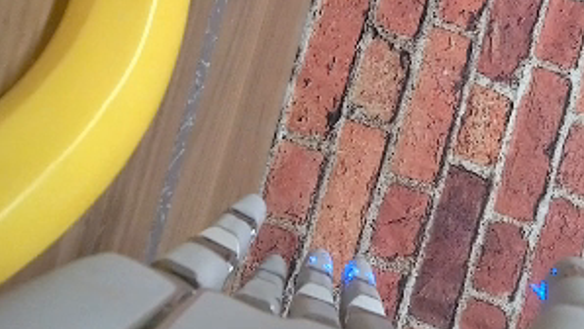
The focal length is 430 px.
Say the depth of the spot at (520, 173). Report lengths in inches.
19.8
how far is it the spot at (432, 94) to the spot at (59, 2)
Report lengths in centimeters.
44.1
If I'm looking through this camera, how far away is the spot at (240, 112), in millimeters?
388
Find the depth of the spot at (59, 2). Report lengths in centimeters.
16.4
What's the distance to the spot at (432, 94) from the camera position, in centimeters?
52.7
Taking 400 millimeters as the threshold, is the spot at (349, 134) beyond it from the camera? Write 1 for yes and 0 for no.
1
